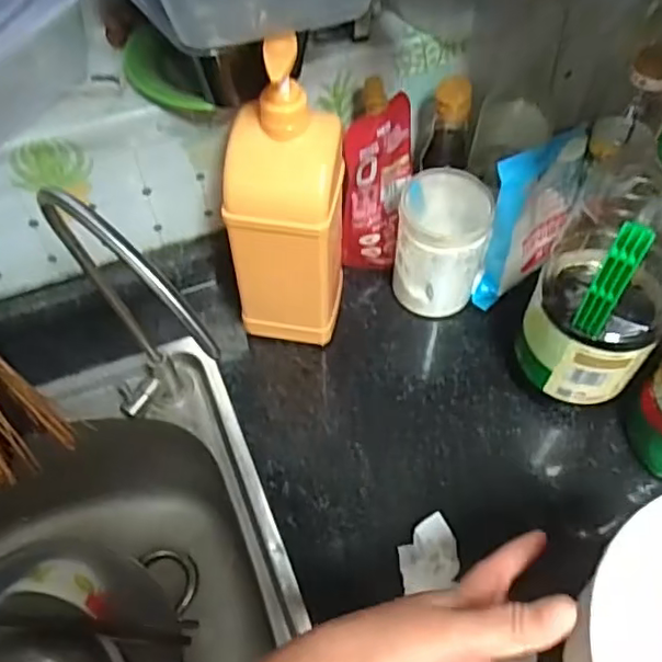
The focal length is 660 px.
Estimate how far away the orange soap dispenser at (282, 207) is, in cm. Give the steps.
Edge pixels: (286, 35), (280, 339)
True size ~ 25.4 cm
Size in the image = sqrt((286 - 280)**2 + (339 - 35)**2) = 304 px
Depth = focal length * true size / size in the image = 660 * 25.4 / 304 = 55.1 cm
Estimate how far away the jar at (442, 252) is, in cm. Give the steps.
Edge pixels: (451, 168), (429, 318)
True size ~ 14.8 cm
Size in the image = sqrt((451 - 429)**2 + (318 - 168)**2) = 152 px
Depth = focal length * true size / size in the image = 660 * 14.8 / 152 = 64.3 cm
